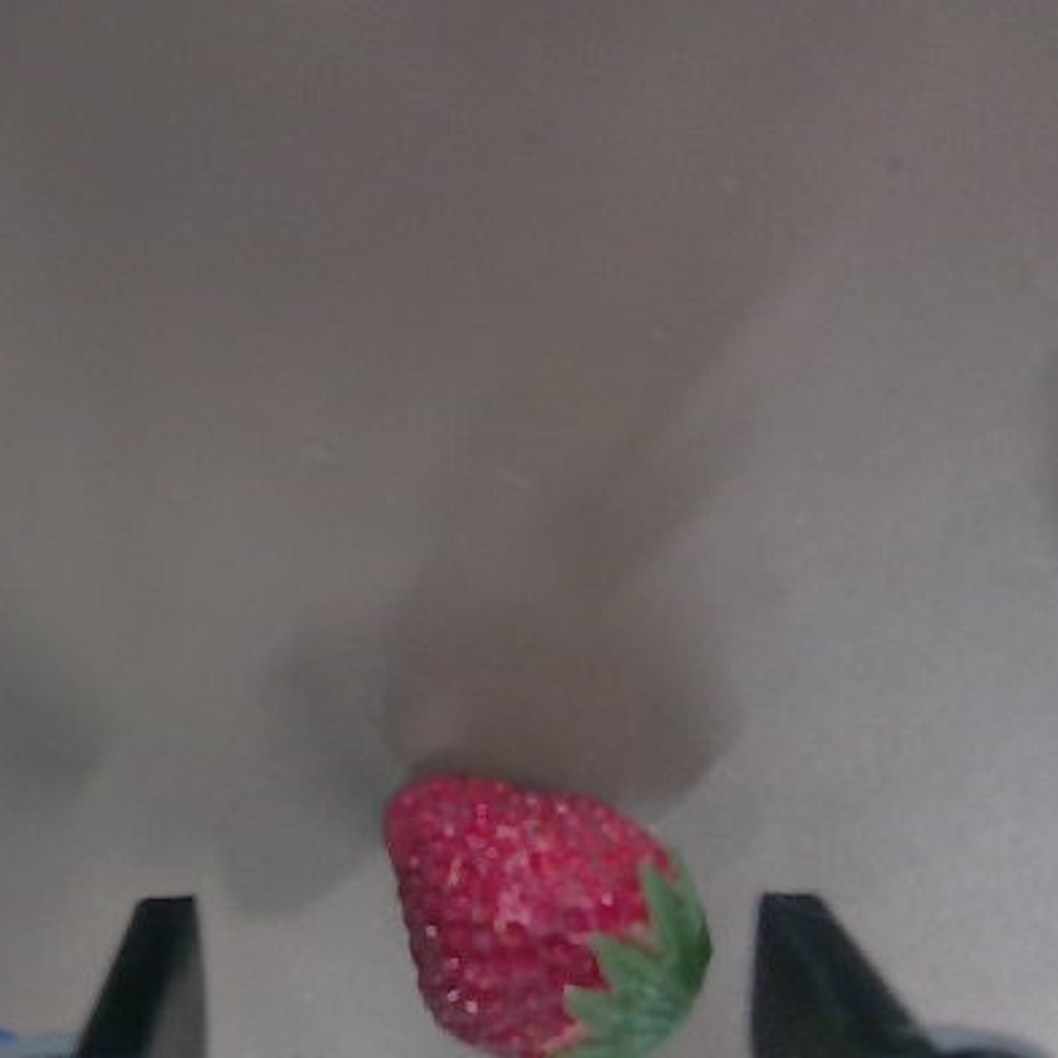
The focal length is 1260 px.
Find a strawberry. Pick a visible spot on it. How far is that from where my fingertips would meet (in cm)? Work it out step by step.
Where the fingertips would meet: at (477, 951), depth ≈ 15.9 cm
Strawberry: at (554, 919), depth ≈ 13.6 cm
Forward = object depth − fingertip depth = 13.6 − 15.9 = -2.3 cm
Right of the fingertips ≈ 0.7 cm
Down from the fingertips ≈ -0.9 cm
Distance = √(forward² + right² + down²) = √((-2.3)² + 0.7² + (-0.9)²) = 2.6 cm
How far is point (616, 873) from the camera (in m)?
0.139
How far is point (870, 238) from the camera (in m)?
0.112
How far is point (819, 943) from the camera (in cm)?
13.5
